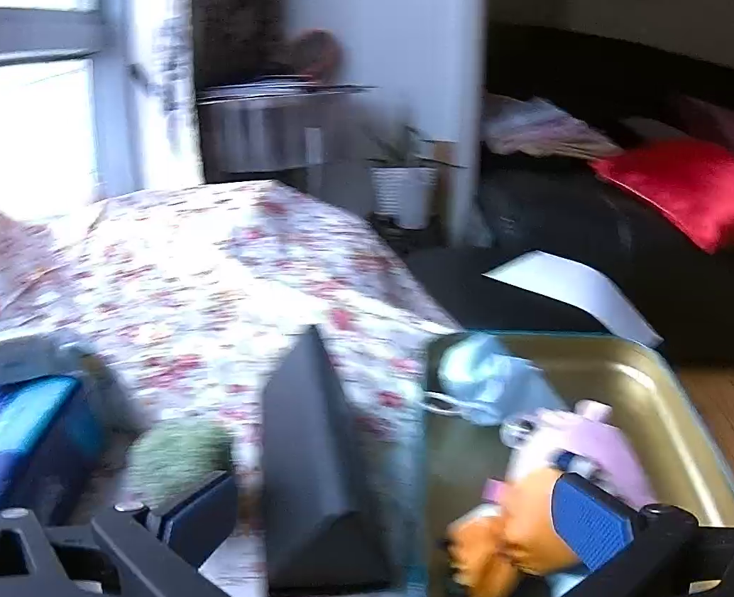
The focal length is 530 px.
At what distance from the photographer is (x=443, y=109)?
1.18 m

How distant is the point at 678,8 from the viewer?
1888mm

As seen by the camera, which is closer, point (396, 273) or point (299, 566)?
point (299, 566)

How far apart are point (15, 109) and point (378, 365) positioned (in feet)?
4.75

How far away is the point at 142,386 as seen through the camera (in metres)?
0.37

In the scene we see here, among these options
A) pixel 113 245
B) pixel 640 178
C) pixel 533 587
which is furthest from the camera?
pixel 640 178

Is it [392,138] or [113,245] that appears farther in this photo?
[392,138]

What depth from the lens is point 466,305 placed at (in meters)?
0.70

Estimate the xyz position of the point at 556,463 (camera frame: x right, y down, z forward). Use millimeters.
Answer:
(85, 73, 218)

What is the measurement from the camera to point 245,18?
110.5 centimetres

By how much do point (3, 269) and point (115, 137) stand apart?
3.158 ft

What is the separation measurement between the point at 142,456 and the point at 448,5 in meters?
1.16

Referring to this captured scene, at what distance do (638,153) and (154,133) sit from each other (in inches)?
47.75

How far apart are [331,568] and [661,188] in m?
1.05

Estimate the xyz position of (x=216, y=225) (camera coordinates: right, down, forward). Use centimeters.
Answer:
(-18.3, -9.1, 62.8)

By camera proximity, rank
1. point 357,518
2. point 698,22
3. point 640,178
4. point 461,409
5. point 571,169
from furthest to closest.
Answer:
point 698,22, point 571,169, point 640,178, point 461,409, point 357,518

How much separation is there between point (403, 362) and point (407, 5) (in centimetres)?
99.2

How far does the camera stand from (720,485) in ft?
0.85

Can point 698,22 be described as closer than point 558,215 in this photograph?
No

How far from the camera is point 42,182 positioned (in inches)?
52.68

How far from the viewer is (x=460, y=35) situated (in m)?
1.10

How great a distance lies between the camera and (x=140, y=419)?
0.34m

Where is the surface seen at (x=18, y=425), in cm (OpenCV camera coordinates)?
(-19.3, 6.4, 24.0)
